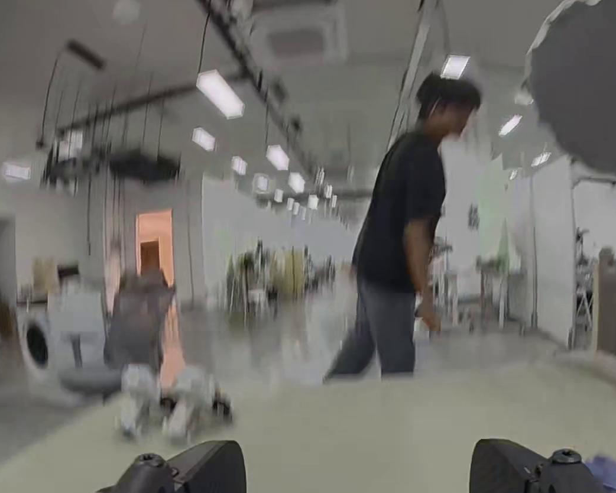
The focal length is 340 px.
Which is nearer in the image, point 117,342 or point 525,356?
point 117,342

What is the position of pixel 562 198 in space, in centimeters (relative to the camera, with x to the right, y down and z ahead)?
(225.2, -51.9, 242.4)

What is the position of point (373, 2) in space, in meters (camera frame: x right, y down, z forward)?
(0.886, -4.064, 4.562)

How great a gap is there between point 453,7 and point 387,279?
545.2 centimetres

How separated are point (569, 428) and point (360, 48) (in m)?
6.751

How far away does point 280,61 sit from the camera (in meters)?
3.570

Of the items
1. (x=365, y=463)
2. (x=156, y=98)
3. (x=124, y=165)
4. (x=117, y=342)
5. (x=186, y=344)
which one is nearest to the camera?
(x=365, y=463)

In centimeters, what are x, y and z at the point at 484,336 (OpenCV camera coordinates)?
(193.9, 96.8, 324.9)

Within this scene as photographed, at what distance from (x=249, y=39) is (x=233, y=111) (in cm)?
200.9

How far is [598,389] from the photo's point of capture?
68.1cm

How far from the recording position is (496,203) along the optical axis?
12.536 feet

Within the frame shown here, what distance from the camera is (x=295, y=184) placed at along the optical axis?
812.7cm

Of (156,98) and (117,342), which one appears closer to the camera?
(117,342)

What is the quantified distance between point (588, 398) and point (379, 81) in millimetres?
7339

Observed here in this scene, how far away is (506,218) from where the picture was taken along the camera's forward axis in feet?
11.753

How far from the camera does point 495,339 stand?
3.089 metres

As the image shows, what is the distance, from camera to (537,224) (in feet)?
9.963

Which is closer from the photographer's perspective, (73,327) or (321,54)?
(73,327)

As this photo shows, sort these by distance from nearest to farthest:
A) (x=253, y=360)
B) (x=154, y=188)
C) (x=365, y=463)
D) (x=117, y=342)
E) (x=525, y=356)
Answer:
(x=365, y=463), (x=117, y=342), (x=525, y=356), (x=253, y=360), (x=154, y=188)

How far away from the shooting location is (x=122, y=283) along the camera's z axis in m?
2.119

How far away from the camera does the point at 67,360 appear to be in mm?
1643

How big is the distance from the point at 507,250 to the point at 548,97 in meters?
2.931

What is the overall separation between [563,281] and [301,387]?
2.736 metres
